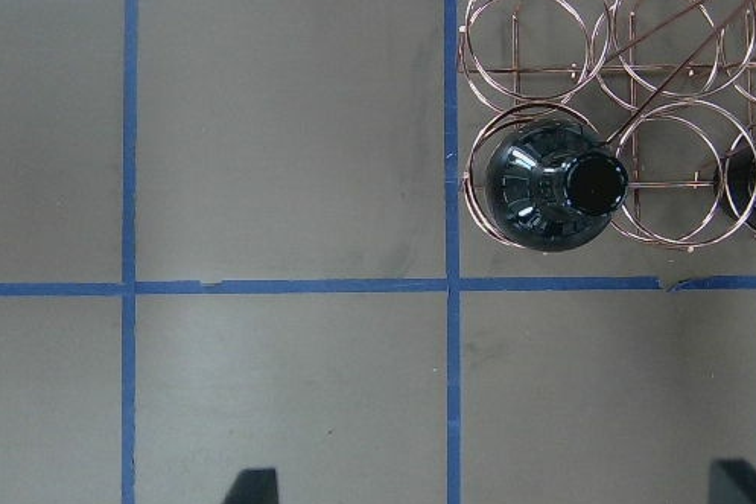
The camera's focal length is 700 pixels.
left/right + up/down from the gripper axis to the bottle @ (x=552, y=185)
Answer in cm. Go 3.8 cm right and 6.0 cm up.
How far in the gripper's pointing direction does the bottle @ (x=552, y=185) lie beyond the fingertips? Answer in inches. Close to 6.0 in.
